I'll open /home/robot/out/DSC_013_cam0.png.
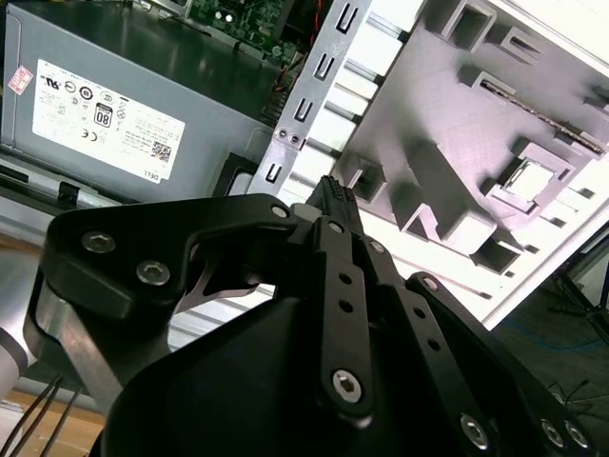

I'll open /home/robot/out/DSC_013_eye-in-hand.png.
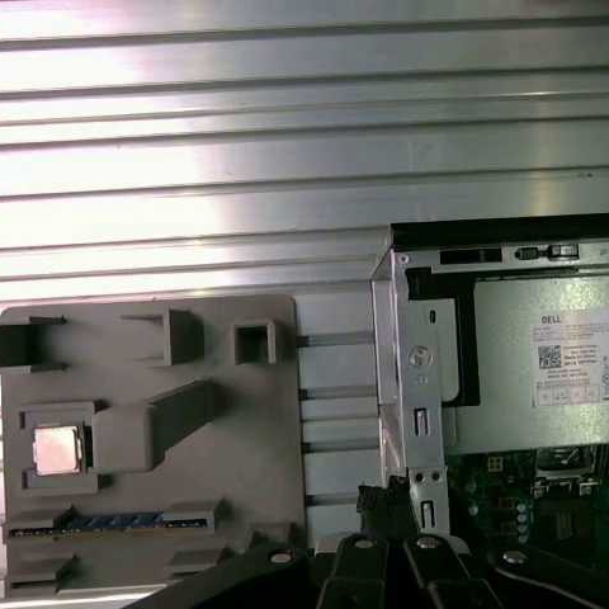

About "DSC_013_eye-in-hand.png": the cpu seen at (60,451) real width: 34 millimeters
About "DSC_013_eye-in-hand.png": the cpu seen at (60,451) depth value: 354 millimeters
